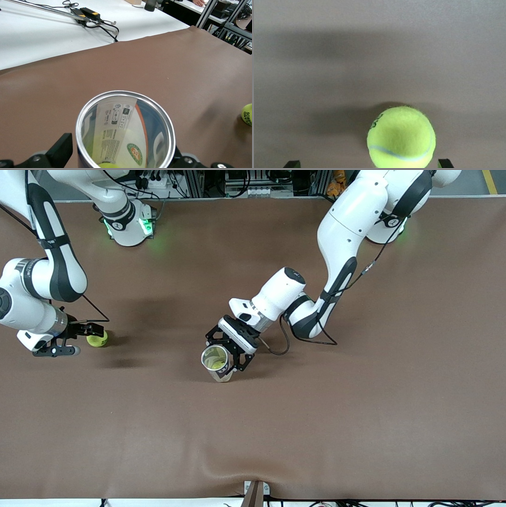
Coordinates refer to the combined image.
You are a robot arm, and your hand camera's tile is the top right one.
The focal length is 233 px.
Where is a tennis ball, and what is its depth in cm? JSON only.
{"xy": [401, 141], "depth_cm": 20.8}
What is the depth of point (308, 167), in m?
0.281
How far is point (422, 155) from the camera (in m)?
0.212
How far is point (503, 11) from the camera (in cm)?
22.5
